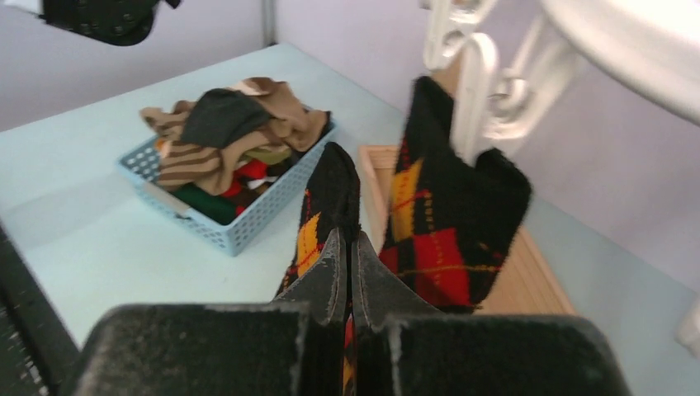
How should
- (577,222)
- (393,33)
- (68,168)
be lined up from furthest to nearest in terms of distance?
(393,33), (577,222), (68,168)

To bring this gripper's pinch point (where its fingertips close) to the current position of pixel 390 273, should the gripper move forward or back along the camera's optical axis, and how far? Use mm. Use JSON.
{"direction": "back", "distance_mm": 53}

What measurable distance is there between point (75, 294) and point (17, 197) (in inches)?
8.39

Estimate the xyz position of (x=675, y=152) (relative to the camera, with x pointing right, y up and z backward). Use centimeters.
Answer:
(47.5, 6.8, -51.8)

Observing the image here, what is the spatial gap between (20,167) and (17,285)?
22.6 cm

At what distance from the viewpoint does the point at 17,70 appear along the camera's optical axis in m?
0.634

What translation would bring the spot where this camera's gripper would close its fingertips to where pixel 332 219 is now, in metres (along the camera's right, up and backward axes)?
(-0.007, 0.008, -0.002)

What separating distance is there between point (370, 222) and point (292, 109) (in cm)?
21.9

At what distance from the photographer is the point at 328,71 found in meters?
0.896

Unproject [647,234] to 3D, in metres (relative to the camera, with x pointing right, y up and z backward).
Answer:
(0.502, -0.062, -0.599)

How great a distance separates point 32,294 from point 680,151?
0.908 metres

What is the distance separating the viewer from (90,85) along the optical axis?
73.5cm

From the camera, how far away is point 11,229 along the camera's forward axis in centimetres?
49.5

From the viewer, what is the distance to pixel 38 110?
69.1 cm

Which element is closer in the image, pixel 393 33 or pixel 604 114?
pixel 604 114

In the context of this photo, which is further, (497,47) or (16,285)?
(497,47)

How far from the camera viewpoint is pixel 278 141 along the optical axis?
0.497 metres

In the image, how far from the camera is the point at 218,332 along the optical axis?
0.105 feet

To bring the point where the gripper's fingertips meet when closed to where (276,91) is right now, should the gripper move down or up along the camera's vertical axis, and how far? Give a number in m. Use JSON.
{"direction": "up", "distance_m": 0.188}

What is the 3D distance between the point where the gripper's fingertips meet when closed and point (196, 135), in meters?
0.381

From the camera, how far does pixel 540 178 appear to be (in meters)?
0.678

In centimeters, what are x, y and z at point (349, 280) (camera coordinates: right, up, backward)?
(-0.1, -2.2, -9.5)

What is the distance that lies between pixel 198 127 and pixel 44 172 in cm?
32.0

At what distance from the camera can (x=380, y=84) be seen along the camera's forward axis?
2.709 ft

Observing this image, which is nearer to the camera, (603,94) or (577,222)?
(603,94)

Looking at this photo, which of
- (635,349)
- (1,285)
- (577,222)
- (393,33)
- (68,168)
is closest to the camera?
(1,285)

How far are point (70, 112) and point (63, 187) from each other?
0.663 feet
